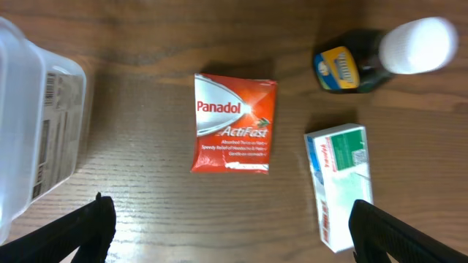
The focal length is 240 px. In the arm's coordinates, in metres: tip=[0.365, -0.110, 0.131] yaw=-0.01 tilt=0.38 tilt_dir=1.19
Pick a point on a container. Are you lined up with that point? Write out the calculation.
Container: at (42, 79)
Spot straight below the gripper: (214, 161)
Gap right in the picture ~ -0.108 m
Gap up in the picture ~ 0.061 m
Picture right, in the arm's axes = (cos(yaw), sin(yaw)) = (cos(-0.01), sin(-0.01)) = (1.000, -0.010)
Picture up, in the arm's axes = (-sin(yaw), cos(yaw)) = (0.010, 1.000)
Move = gap right * picture right + gap up * picture up = -0.108 * (1.000, -0.010) + 0.061 * (0.010, 1.000) = (-0.107, 0.062) m
New position = tip + move = (0.365, -0.110) + (-0.107, 0.062) = (0.258, -0.048) m
Length of the move = sqrt((-0.107)**2 + 0.062**2) = 0.124 m
Lined up (within 0.02 m)? 0.124 >= 0.02, so no
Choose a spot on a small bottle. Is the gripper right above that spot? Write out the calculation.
Small bottle: at (360, 59)
Spot straight below the gripper: (214, 161)
Gap right in the picture ~ 0.102 m
Gap up in the picture ~ 0.081 m
Picture right, in the arm's axes = (cos(yaw), sin(yaw)) = (cos(-0.01), sin(-0.01)) = (1.000, -0.010)
Picture up, in the arm's axes = (-sin(yaw), cos(yaw)) = (0.010, 1.000)
Move = gap right * picture right + gap up * picture up = 0.102 * (1.000, -0.010) + 0.081 * (0.010, 1.000) = (0.103, 0.080) m
New position = tip + move = (0.365, -0.110) + (0.103, 0.080) = (0.468, -0.030) m
Length of the move = sqrt(0.103**2 + 0.080**2) = 0.130 m
Lined up (within 0.02 m)? 0.130 >= 0.02, so no
